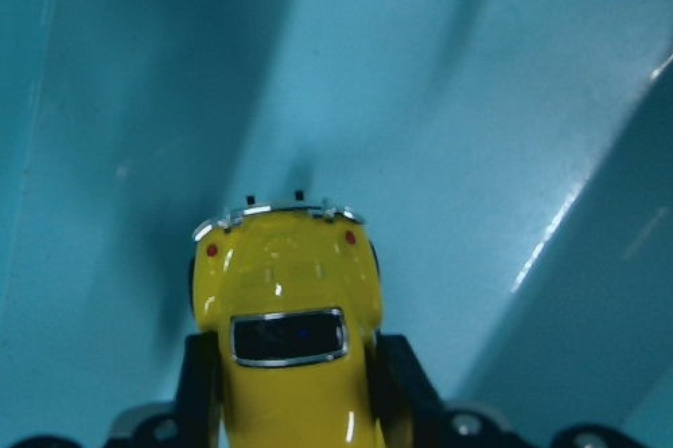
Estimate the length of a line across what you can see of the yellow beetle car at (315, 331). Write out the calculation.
Real size: about 3.6 cm
Opposite edges: (217, 336), (377, 328)
Size in pixels = sqrt((377 - 217)^2 + (336 - 328)^2) = 160 px
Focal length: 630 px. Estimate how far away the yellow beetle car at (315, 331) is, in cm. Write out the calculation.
Distance = focal length * real size / size in pixels = 630 * 3.6 / 160 = 14.2 cm
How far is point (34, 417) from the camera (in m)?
0.228
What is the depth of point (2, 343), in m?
0.213
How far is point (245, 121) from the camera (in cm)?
17.6
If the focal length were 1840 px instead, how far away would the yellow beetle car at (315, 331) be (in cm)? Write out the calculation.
Distance = focal length * real size / size in pixels = 1840 * 3.6 / 160 = 41.4 cm
